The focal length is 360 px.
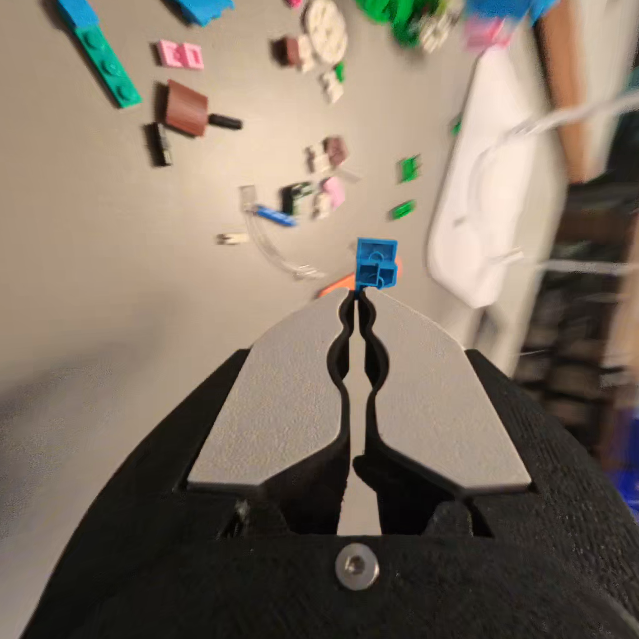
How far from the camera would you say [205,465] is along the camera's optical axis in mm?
71

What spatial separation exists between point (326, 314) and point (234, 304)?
94 mm

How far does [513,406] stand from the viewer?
0.075 meters

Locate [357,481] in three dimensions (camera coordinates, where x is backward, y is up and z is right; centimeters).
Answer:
(-29.9, -13.3, 3.4)

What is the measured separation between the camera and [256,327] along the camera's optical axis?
0.669 ft

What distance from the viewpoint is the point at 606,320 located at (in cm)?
136.9

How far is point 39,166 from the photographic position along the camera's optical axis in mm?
134

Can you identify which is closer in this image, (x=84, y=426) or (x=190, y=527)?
(x=190, y=527)

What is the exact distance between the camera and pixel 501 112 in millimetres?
355

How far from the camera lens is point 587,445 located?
4.199ft

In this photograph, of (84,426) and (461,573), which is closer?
(461,573)

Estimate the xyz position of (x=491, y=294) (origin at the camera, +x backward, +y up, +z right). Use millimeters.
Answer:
(-424, 31, 214)

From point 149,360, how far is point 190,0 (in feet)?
0.481

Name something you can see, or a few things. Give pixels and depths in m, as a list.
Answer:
- white holder [489, 180]: 0.348 m
- teal plate [109, 68]: 0.137 m

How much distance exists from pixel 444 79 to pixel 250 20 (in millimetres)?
183

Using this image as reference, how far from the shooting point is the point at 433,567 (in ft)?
0.160

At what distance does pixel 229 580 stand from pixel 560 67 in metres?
0.560
